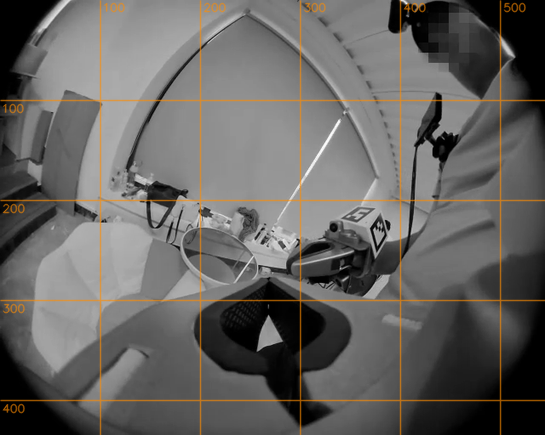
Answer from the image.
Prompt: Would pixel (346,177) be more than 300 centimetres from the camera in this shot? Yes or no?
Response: No

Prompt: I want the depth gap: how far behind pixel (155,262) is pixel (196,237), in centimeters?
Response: 58

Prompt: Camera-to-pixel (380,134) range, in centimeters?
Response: 153

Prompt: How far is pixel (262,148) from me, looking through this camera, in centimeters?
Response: 128

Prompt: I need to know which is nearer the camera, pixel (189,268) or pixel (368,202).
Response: pixel (189,268)

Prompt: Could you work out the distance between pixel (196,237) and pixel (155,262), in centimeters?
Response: 58

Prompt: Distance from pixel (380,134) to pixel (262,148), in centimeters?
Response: 199

